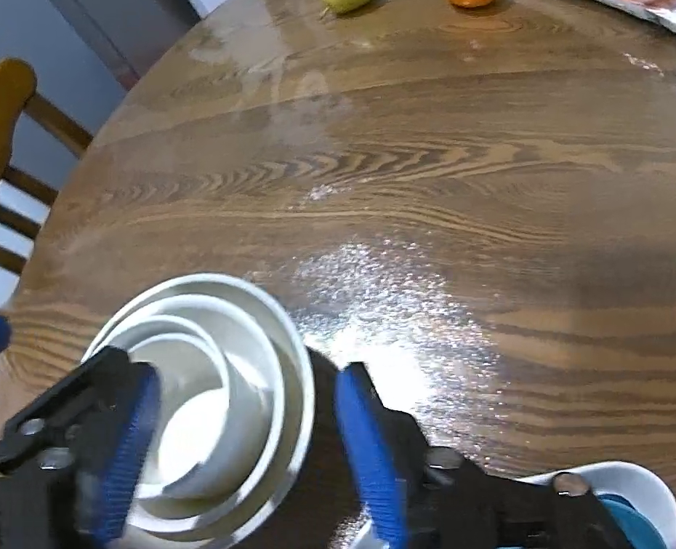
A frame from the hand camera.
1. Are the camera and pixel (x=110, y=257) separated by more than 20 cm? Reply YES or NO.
YES
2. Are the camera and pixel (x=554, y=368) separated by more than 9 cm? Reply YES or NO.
YES
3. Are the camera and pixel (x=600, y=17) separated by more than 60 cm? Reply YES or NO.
NO
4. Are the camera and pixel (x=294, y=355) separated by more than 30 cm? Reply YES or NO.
NO
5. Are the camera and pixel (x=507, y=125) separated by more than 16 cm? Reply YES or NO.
YES
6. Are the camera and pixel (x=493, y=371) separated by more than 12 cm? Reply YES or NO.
YES
